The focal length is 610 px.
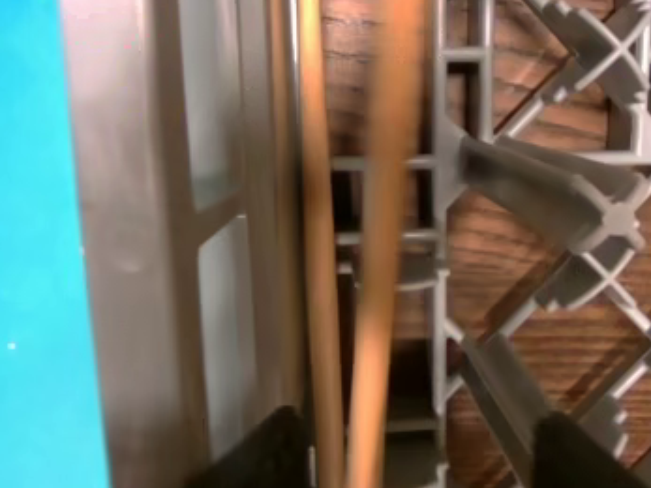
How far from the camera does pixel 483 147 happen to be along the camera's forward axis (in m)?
0.13

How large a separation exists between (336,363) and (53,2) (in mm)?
112

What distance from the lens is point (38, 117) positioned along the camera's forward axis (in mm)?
165

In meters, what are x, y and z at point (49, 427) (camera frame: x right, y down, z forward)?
(-0.075, 0.051, 0.184)

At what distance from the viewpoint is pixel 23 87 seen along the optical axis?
16.3cm

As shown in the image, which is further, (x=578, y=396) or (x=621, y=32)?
(x=578, y=396)

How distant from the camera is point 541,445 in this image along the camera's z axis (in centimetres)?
9.0

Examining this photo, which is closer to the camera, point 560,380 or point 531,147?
point 531,147

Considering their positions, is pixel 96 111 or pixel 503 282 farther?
pixel 503 282

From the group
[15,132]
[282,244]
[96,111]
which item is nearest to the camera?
[96,111]

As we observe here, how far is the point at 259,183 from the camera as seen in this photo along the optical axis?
102 mm

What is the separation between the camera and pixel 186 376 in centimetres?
7.1

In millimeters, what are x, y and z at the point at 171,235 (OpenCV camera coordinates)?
(-16, -1, 68)

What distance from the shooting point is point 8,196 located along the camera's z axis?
0.17m

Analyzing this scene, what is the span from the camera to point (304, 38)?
10.8 cm

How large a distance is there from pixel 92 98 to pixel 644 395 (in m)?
0.18

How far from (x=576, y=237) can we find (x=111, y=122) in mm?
59

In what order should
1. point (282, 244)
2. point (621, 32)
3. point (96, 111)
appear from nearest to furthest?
point (96, 111) < point (282, 244) < point (621, 32)

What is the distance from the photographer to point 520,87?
0.16 meters

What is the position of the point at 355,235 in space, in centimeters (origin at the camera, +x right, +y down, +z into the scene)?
(0.8, -0.2, 14.7)

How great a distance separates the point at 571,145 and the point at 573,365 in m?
0.07

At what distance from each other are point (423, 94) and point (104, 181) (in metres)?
0.10
